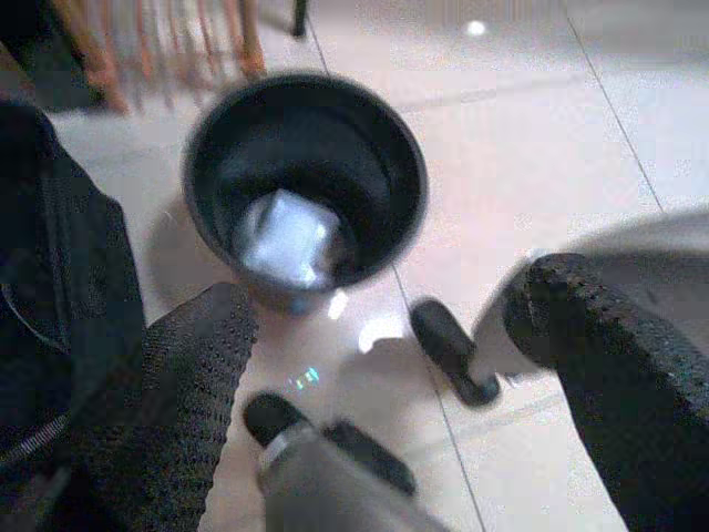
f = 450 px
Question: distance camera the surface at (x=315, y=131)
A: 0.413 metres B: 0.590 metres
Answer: B

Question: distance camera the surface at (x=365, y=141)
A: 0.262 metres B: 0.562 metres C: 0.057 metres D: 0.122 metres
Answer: B

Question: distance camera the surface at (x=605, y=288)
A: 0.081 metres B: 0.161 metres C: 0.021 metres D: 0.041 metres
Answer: A

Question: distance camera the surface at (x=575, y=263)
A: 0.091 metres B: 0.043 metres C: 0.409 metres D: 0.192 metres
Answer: A

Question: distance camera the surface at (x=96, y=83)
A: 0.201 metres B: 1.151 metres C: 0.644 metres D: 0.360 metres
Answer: C

